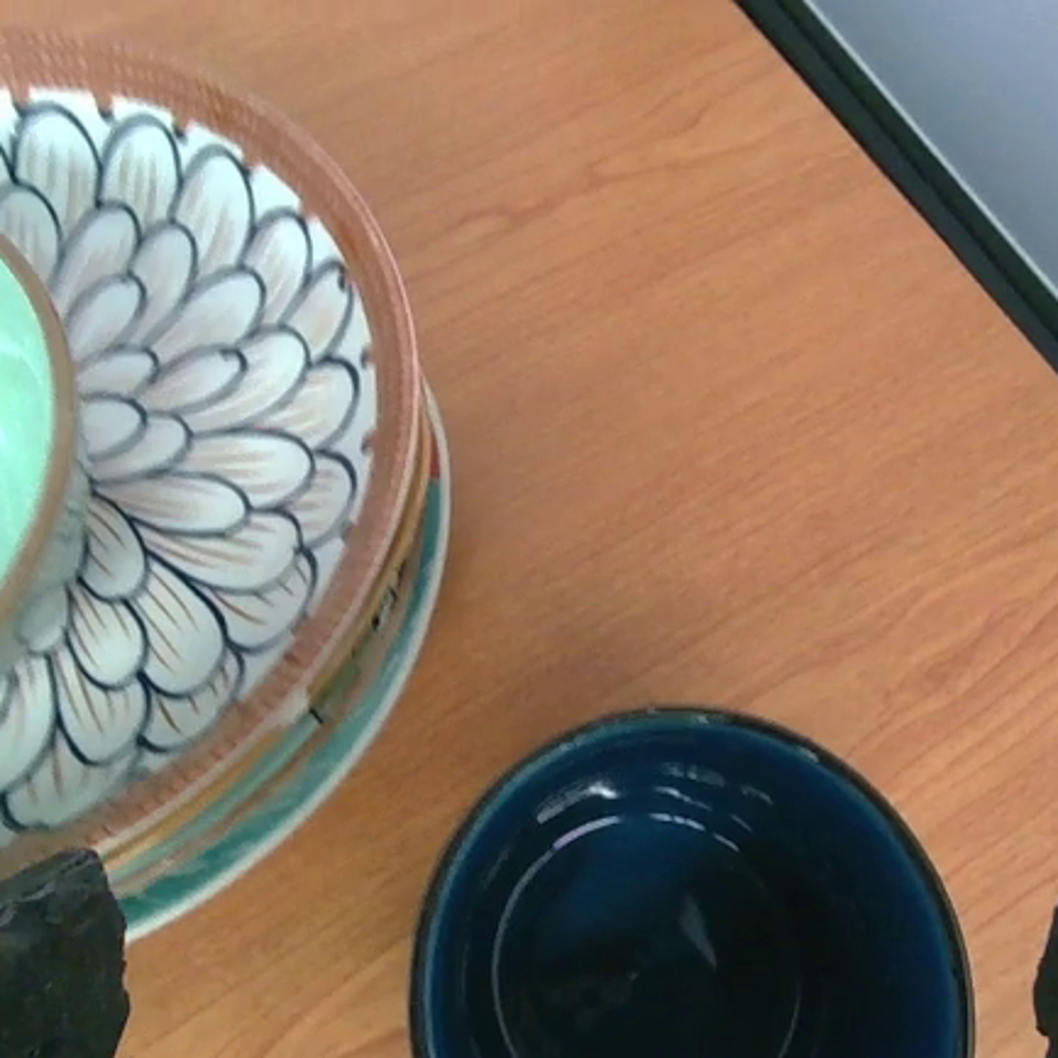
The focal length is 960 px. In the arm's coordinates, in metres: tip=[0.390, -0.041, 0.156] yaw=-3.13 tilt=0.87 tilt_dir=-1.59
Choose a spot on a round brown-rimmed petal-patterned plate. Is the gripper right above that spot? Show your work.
Round brown-rimmed petal-patterned plate: pixel (221, 274)
Spot straight below the gripper: (573, 943)
Gap right in the picture ≈ -0.086 m
Gap up in the picture ≈ 0.152 m
Picture right, in the arm's axes = (cos(yaw), sin(yaw)) = (cos(-3.13), sin(-3.13)) = (-1.000, -0.012)
Picture up, in the arm's axes = (-sin(yaw), cos(yaw)) = (0.012, -1.000)
Move = gap right * picture right + gap up * picture up = -0.086 * (-1.000, -0.012) + 0.152 * (0.012, -1.000) = (0.088, -0.151) m
Goal = tip + move = (0.390, -0.041) + (0.088, -0.151) = (0.478, -0.192) m
Distance to move = sqrt(0.088^2 + (-0.151)^2) = 0.175 m
Lined up (within 0.02 m)? 0.175 >= 0.02, so no
